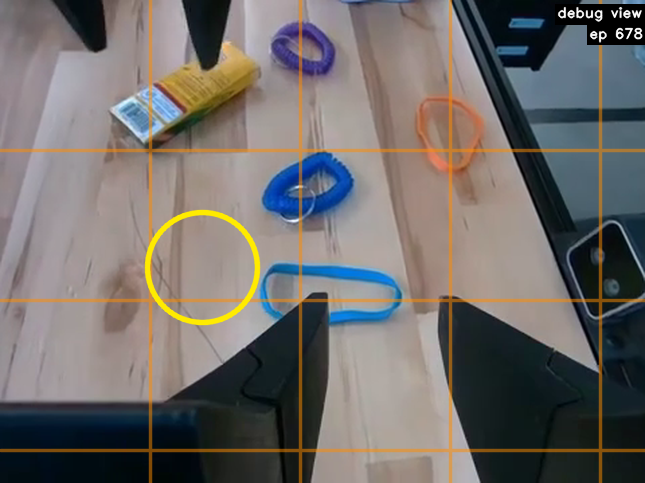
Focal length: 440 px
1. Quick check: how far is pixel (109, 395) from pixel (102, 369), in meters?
0.013 m
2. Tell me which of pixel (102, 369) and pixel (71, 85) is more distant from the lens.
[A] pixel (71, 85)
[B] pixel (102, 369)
[A] pixel (71, 85)
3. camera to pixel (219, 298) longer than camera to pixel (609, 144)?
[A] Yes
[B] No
[B] No
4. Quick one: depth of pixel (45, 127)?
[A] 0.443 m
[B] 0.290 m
[B] 0.290 m
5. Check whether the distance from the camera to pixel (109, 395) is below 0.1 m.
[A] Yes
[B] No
[B] No
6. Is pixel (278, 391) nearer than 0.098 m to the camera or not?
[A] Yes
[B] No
[A] Yes
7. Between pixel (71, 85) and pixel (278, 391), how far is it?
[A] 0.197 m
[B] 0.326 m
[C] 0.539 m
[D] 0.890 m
[B] 0.326 m
